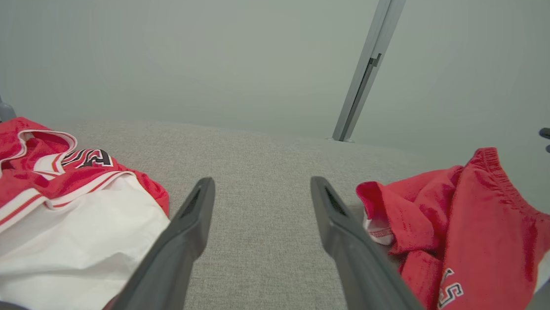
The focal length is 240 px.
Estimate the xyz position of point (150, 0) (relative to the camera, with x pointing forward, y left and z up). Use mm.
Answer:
(543, 281, 349)

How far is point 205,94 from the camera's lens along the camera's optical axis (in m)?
0.667

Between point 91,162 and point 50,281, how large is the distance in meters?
0.139

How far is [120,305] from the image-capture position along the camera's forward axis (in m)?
0.052

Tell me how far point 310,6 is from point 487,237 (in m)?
0.575

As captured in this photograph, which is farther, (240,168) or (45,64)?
(45,64)

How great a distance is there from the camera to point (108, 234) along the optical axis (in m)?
0.165

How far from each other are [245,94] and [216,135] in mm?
304

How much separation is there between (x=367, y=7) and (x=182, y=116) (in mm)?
557

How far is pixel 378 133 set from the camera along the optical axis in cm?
80.1

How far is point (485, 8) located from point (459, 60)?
13.1 centimetres

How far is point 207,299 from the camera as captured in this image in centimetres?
17.5

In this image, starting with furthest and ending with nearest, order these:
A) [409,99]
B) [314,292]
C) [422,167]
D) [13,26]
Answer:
[409,99] > [13,26] > [422,167] > [314,292]

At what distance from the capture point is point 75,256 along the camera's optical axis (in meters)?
0.145

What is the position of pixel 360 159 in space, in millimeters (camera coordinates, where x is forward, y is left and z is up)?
(411, -143, -8)

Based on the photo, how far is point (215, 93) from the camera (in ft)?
2.195

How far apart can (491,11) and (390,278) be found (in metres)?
0.880

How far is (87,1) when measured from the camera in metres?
0.527

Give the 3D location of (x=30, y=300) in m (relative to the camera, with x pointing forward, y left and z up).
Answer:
(0.125, 0.142, -0.084)

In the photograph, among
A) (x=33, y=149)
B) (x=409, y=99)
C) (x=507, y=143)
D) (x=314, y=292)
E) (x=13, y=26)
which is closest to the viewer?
(x=314, y=292)

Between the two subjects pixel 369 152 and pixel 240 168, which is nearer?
pixel 240 168

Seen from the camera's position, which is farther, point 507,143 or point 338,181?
point 507,143

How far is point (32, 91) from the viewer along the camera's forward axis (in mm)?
610
